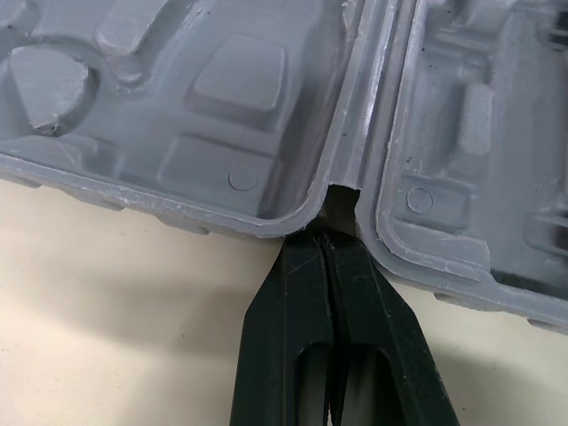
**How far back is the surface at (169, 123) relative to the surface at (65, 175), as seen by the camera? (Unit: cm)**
2.0

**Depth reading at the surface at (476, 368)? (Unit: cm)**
9.1

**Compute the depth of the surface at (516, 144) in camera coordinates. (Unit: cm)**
10.8

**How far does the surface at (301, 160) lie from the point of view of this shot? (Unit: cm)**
9.8

